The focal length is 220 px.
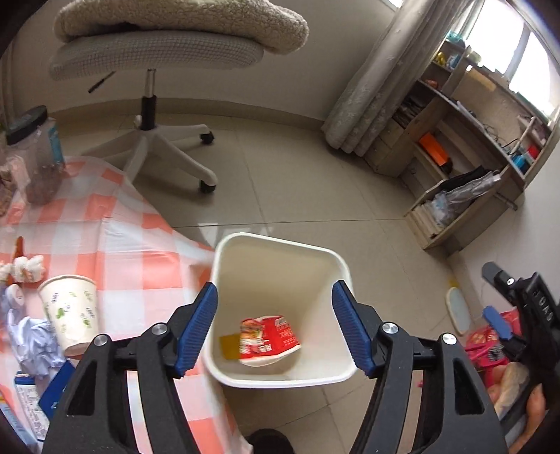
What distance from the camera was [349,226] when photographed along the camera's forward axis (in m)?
0.88

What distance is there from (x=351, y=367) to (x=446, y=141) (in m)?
1.51

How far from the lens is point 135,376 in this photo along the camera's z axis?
0.16 meters

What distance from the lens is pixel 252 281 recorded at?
0.42 meters

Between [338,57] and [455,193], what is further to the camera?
[338,57]

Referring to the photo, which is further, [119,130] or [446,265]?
[446,265]

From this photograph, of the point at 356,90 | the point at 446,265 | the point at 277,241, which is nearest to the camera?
the point at 277,241

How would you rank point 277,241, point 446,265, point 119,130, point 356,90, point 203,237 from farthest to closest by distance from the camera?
point 446,265 → point 356,90 → point 119,130 → point 203,237 → point 277,241

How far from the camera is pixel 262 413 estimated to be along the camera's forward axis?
1.216 feet

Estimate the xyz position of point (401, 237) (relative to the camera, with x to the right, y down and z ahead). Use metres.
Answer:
(0.625, 0.051, 0.997)

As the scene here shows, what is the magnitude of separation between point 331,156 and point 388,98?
1.666ft

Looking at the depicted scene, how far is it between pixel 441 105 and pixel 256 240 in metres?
1.43

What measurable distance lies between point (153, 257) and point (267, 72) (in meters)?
1.12

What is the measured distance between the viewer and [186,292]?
254 mm

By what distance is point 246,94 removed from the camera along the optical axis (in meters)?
1.04

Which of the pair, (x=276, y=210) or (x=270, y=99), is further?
(x=270, y=99)

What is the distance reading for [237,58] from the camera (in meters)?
0.32

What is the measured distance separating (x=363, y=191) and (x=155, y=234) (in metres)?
1.06

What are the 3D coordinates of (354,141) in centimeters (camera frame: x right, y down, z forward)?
(43.9, -50.3, 115.8)

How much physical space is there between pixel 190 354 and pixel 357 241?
0.85m

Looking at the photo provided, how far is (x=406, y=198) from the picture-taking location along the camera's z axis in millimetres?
1319

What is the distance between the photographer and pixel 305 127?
51.72 inches

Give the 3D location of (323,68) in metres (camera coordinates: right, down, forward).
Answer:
(0.257, -0.920, 0.998)
